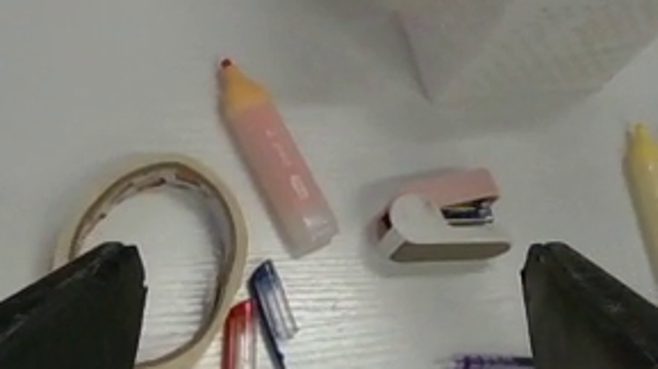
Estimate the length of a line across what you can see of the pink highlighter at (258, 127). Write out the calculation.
Real size ~ 10.3 cm
Edge pixels: (225, 59), (318, 247)
Size in the image = sqrt((318 - 225)**2 + (247 - 59)**2) = 210 px
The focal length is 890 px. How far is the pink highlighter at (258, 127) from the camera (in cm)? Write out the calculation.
Depth = focal length * real size / size in the image = 890 * 10.3 / 210 = 43.7 cm
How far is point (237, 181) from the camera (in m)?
0.418
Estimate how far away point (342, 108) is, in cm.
45.5
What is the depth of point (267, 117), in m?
0.424
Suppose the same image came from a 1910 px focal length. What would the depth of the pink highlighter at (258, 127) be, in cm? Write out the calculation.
Depth = focal length * real size / size in the image = 1910 * 10.3 / 210 = 93.7 cm
